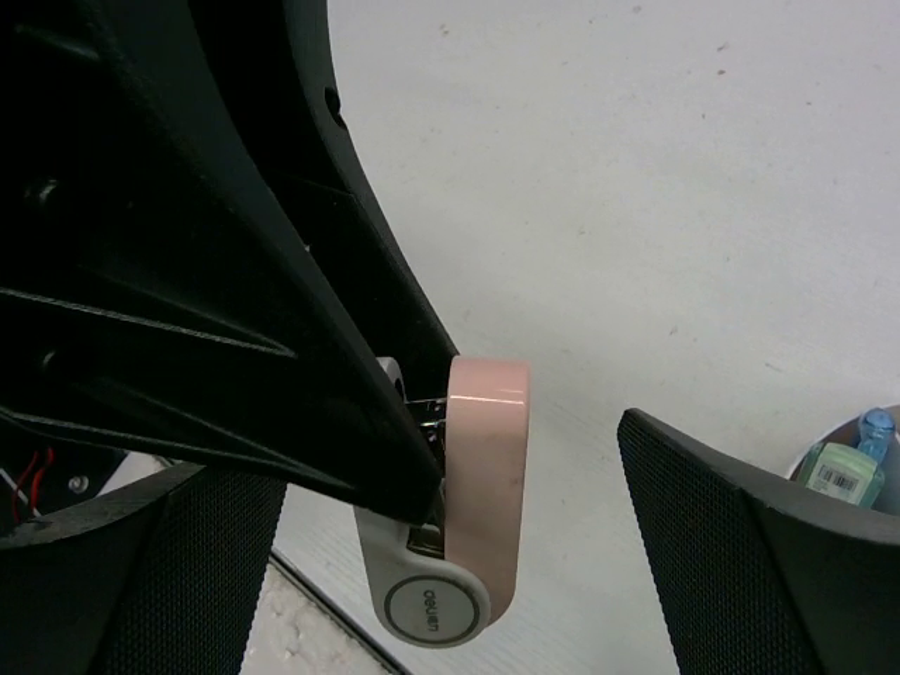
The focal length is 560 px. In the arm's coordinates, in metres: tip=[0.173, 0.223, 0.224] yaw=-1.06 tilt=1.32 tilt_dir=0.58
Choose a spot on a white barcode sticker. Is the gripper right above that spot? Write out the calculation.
White barcode sticker: at (833, 481)
Going straight down, the gripper lands at: (455, 412)
Offset right in the picture ≈ 0.125 m
Offset up in the picture ≈ -0.002 m
Picture right, in the arm's axes = (cos(yaw), sin(yaw)) = (cos(-1.06), sin(-1.06)) = (0.489, -0.872)
Picture up, in the arm's axes = (-sin(yaw), cos(yaw)) = (0.872, 0.489)
Move = offset right × picture right + offset up × picture up = 0.125 × (0.489, -0.872) + (-0.002) × (0.872, 0.489) = (0.059, -0.110) m
Target = tip + move = (0.173, 0.223) + (0.059, -0.110) = (0.232, 0.113) m
Distance to move = √(0.059² + (-0.110)²) = 0.125 m
Lined up (within 0.02 m)? 0.125 ≥ 0.02, so no
